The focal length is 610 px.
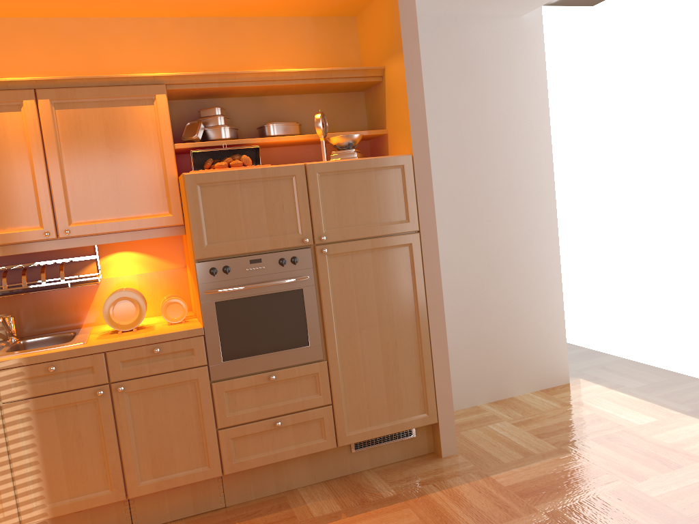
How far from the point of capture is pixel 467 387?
413 cm

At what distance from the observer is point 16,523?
2.70m

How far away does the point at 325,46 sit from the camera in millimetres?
3658

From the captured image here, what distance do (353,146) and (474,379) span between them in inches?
74.0

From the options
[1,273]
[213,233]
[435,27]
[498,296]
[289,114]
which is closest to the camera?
[213,233]

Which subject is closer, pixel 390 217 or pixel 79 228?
pixel 79 228

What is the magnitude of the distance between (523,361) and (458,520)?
176 cm

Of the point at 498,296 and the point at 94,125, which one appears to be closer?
the point at 94,125

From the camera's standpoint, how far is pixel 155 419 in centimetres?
288

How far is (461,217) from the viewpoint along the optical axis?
4.03m

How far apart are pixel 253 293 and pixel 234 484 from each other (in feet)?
3.28

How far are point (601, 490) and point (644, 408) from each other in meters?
1.15

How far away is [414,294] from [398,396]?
56 centimetres

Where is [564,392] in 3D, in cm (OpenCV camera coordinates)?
(150, 91, 423)

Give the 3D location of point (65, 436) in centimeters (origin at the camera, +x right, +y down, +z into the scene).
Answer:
(-129, 79, 275)

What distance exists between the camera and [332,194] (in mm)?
3109

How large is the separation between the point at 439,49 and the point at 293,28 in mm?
975

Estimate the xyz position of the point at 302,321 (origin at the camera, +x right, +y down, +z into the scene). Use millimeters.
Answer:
(-242, 301, 3089)

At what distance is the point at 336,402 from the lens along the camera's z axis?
3172 mm

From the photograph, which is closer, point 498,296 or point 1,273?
point 1,273

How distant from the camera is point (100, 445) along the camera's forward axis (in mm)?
2804

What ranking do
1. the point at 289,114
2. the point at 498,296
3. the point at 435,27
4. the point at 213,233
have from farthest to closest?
the point at 498,296 → the point at 435,27 → the point at 289,114 → the point at 213,233

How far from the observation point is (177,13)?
131 inches
